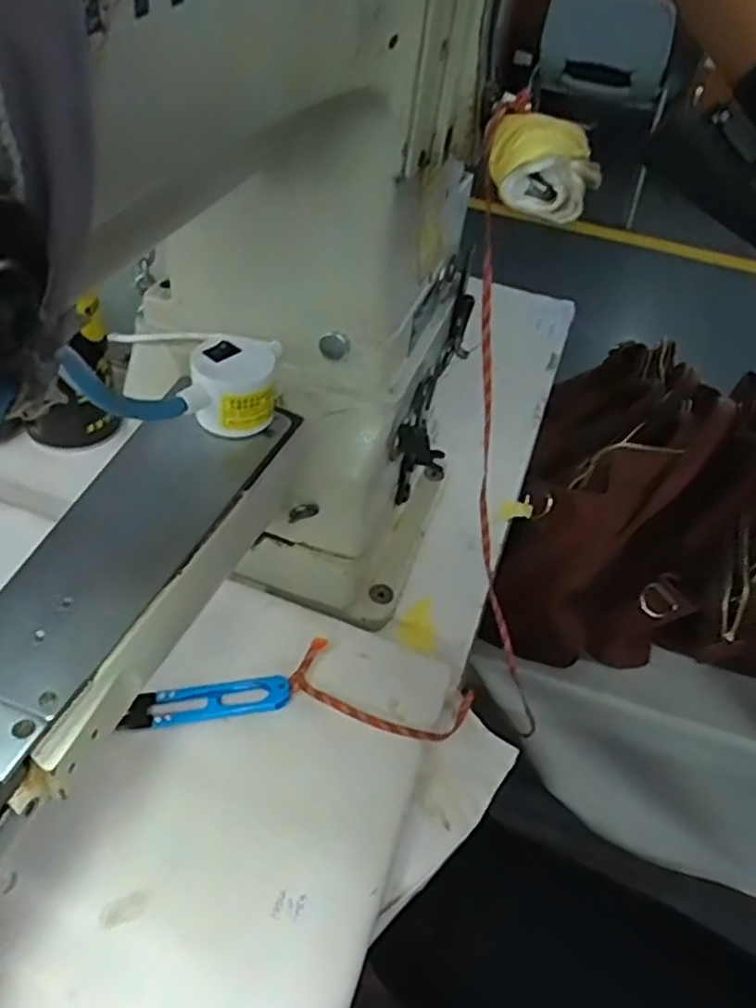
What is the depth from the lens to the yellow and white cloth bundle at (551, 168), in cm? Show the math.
Opposite edges: (544, 114), (544, 221)
Physical span across the line of sight ≈ 4.2 cm
Apparent span = 221 - 114 = 107 px
Focal length ≈ 720 px
Distance = focal length · physical span / apparent span = 720 · 4.2 / 107 = 28.3 cm
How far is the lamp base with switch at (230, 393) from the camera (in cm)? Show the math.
Opposite edges: (231, 336), (231, 439)
Physical span across the line of sight ≈ 4.7 cm
Apparent span = 439 - 336 = 103 px
Distance = focal length · physical span / apparent span = 720 · 4.7 / 103 = 32.9 cm
